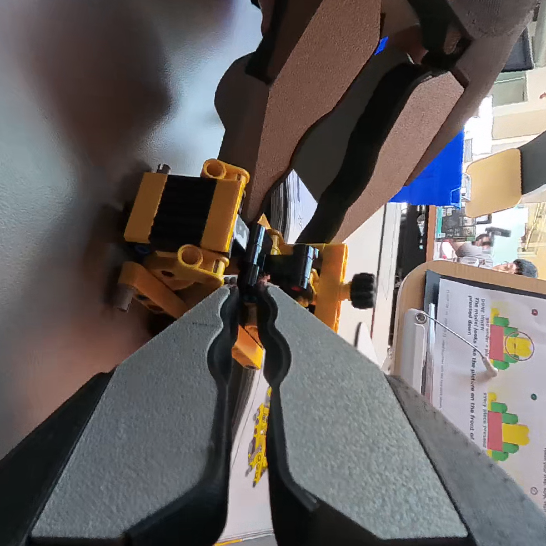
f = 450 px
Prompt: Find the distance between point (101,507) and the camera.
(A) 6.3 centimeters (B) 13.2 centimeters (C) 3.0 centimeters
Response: (A) 6.3 centimeters

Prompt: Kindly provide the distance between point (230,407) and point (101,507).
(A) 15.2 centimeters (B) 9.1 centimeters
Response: (A) 15.2 centimeters

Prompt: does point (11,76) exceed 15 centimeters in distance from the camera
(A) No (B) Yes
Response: (A) No

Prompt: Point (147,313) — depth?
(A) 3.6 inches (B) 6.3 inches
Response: (B) 6.3 inches

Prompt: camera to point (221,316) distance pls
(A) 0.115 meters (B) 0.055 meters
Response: (A) 0.115 meters

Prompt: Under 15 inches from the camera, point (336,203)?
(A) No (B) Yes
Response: (B) Yes

